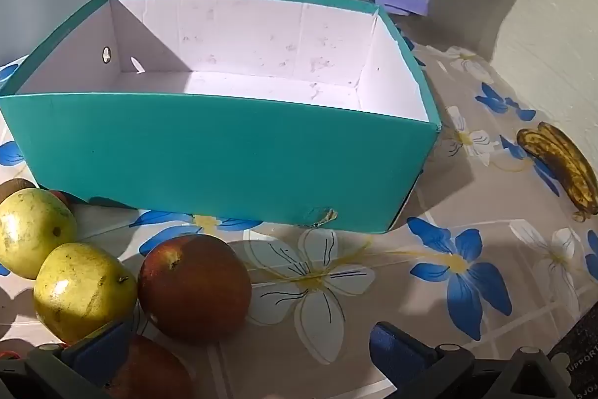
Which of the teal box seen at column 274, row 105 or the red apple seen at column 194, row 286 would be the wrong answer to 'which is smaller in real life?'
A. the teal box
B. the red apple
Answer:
A
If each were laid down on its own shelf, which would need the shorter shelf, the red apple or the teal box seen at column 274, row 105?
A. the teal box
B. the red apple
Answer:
B
